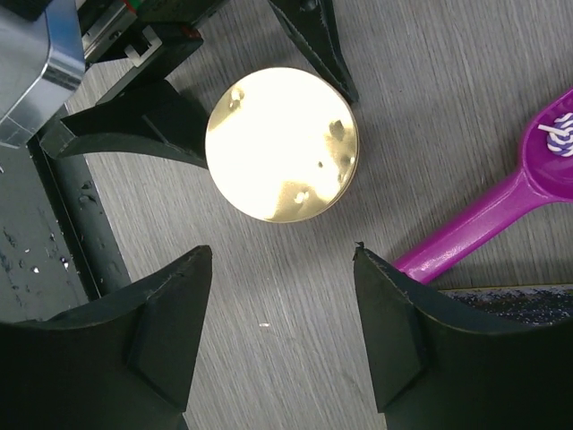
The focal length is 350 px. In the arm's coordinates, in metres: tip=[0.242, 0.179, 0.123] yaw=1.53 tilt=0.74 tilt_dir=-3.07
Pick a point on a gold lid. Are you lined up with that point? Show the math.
Gold lid: at (281, 141)
Spot straight below the gripper: (298, 218)
Gap right in the image ~ -0.004 m
Gap up in the image ~ 0.051 m
Image right, in the arm's axes = (cos(yaw), sin(yaw)) = (cos(1.53), sin(1.53)) = (0.041, 0.999)
Image up, in the arm's axes = (-sin(yaw), cos(yaw)) = (-0.999, 0.041)
Move = gap right * image right + gap up * image up = -0.004 * (0.041, 0.999) + 0.051 * (-0.999, 0.041) = (-0.051, -0.002) m
Goal = tip + move = (0.242, 0.179) + (-0.051, -0.002) = (0.191, 0.177) m
Length of the move = sqrt((-0.051)**2 + (-0.002)**2) = 0.051 m
Lined up (within 0.02 m)? 0.051 >= 0.02, so no
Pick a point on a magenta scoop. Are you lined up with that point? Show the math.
Magenta scoop: at (542, 179)
Spot straight below the gripper: (298, 218)
Gap right in the image ~ 0.143 m
Gap up in the image ~ 0.032 m
Image right, in the arm's axes = (cos(yaw), sin(yaw)) = (cos(1.53), sin(1.53)) = (0.041, 0.999)
Image up, in the arm's axes = (-sin(yaw), cos(yaw)) = (-0.999, 0.041)
Move = gap right * image right + gap up * image up = 0.143 * (0.041, 0.999) + 0.032 * (-0.999, 0.041) = (-0.026, 0.144) m
Goal = tip + move = (0.242, 0.179) + (-0.026, 0.144) = (0.216, 0.323) m
Length of the move = sqrt((-0.026)**2 + 0.144**2) = 0.146 m
Lined up (within 0.02 m)? 0.146 >= 0.02, so no
